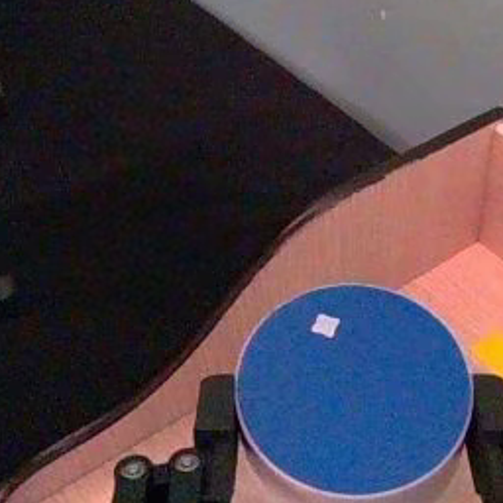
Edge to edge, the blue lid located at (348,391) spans 5 centimeters.
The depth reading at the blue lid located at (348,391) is 15 centimeters.
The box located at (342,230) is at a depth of 23 centimeters.
